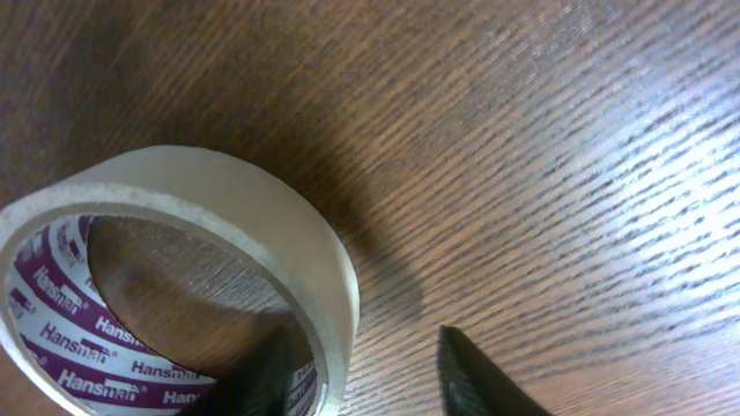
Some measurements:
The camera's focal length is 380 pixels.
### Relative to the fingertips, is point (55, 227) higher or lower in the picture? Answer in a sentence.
In the picture, point (55, 227) appears higher than the fingertips.

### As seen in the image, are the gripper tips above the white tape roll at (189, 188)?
No.

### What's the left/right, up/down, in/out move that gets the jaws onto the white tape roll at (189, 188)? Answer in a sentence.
For the tool tip to get to the white tape roll at (189, 188), move it 1.4 in to the left, 1.7 in up and 0.1 in back.

